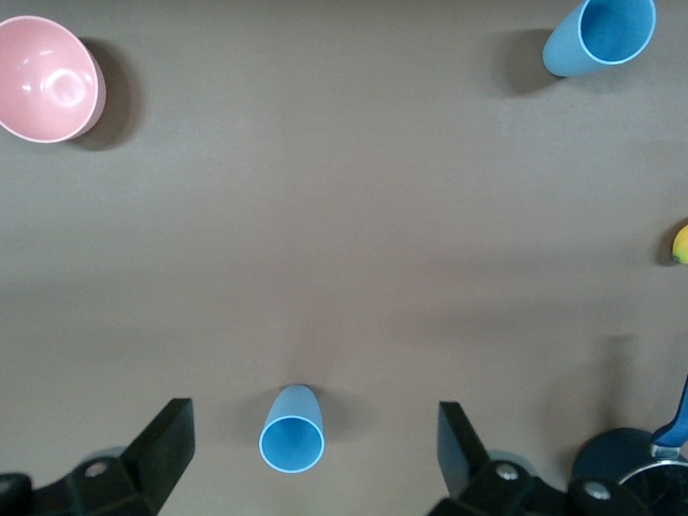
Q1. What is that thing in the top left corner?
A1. It is a pink bowl with a shiny inside.

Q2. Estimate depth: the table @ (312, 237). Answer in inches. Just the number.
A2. 22.1

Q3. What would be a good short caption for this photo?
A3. Gripper above scattered kitchenware

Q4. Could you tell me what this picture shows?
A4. A robot gripper's two dark fingers reach over a plain grey surface holding a pink bowl, two blue cups, a dark pot-like container with a blue handle, and a yellow-green object cut off at the edge.

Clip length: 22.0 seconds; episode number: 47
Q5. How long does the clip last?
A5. The clip lasts 22.0 seconds.

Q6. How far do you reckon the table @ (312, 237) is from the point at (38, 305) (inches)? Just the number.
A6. 15.6

